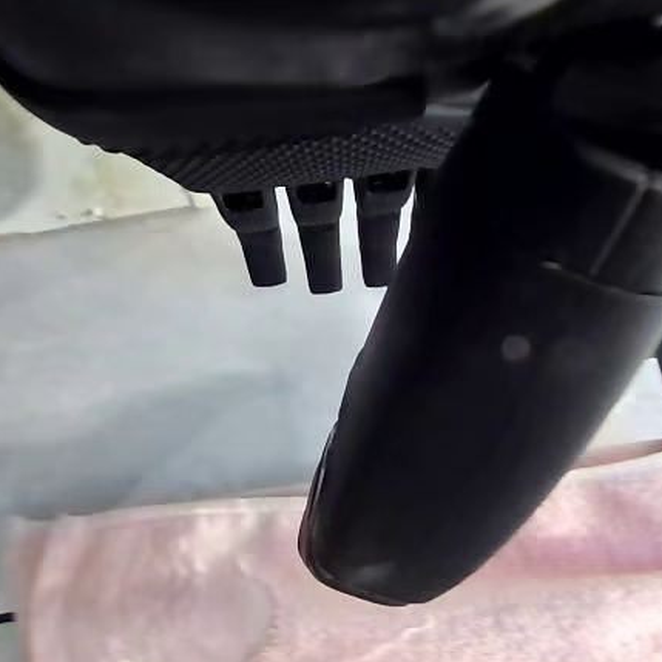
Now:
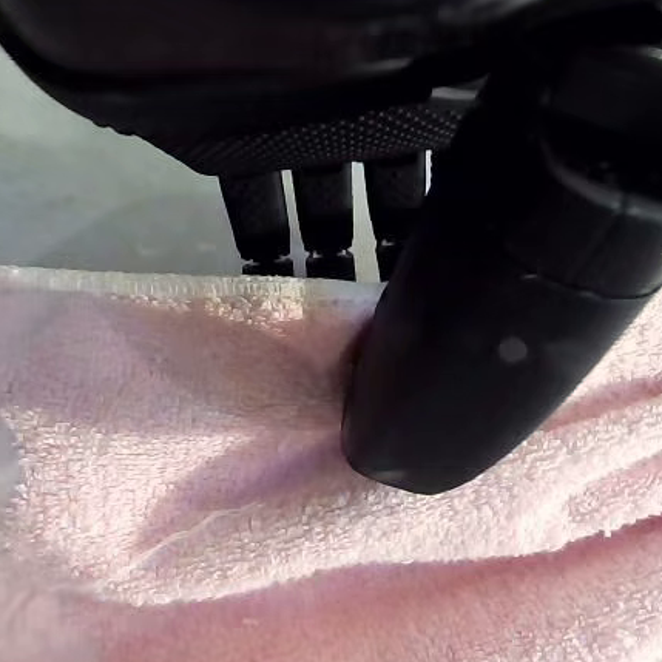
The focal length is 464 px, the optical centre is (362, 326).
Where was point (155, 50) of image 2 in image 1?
on the gripper
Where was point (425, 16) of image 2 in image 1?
on the gripper
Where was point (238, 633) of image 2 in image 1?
out of view
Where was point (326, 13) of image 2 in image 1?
on the gripper
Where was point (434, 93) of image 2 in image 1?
on the gripper
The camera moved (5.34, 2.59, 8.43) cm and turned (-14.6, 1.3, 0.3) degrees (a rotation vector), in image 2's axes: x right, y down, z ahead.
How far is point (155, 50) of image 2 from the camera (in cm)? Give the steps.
In image 1: it moves with the camera, so can't triangulate
Depth by eye ~ 4.9 cm
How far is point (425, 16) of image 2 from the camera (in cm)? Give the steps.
In image 1: it moves with the camera, so can't triangulate
Depth by eye ~ 4.5 cm
